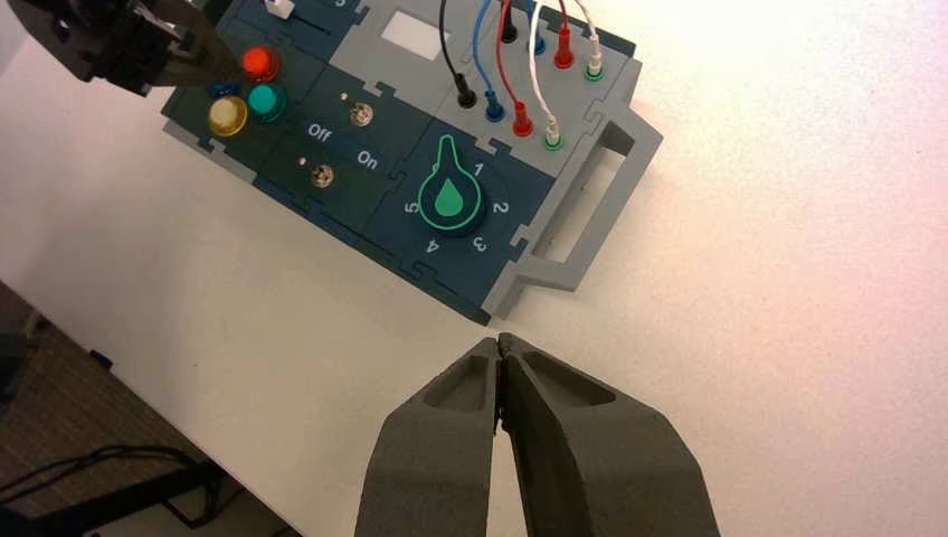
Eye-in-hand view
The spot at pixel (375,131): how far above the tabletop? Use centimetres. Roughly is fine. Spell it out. nine centimetres
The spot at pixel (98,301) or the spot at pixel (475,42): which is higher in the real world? the spot at pixel (475,42)
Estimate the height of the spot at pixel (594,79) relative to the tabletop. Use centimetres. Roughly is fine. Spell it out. nine centimetres
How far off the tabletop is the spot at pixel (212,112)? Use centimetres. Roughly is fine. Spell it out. ten centimetres
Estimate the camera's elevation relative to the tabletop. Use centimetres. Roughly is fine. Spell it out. thirty-nine centimetres
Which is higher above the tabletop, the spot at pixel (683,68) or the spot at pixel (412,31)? the spot at pixel (412,31)
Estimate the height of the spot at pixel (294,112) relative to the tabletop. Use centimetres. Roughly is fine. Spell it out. nine centimetres
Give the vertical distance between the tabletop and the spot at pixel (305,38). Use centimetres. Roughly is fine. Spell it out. nine centimetres
